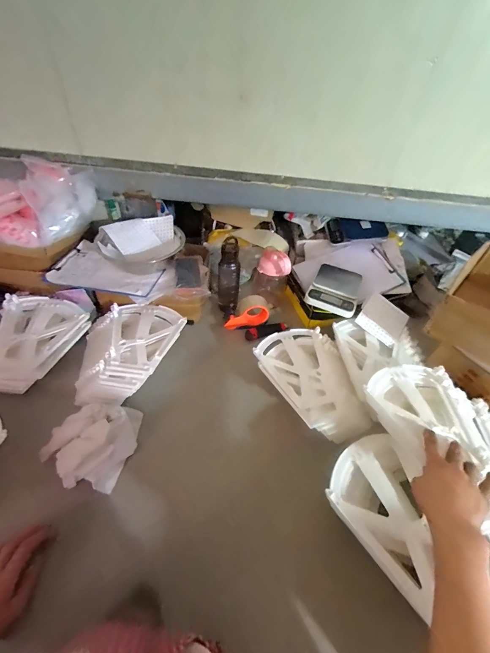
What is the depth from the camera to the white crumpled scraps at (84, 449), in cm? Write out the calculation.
Edge pixels: (40, 450), (135, 450)
Real size parallel to the image plane ≈ 19.8 cm
Apparent size = 135 − 40 = 95 px
Focal length ≈ 280 px
Distance from the camera = focal length × real size / apparent size = 280 × 19.8 / 95 = 58.4 cm
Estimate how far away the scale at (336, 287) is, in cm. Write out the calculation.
Edge pixels: (306, 291), (356, 307)
Real size parallel to the image plane ≈ 16.3 cm
Apparent size = √((356 − 306)² + (307 − 291)²) = 52 px
Distance from the camera = focal length × real size / apparent size = 280 × 16.3 / 52 = 87.8 cm
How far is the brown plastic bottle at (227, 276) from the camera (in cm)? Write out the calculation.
Edge pixels: (230, 235), (227, 317)
Real size parallel to the image plane ≈ 24.9 cm
Apparent size = √((230 − 227)² + (317 − 235)²) = 82 px
Distance from the camera = focal length × real size / apparent size = 280 × 24.9 / 82 = 85.0 cm
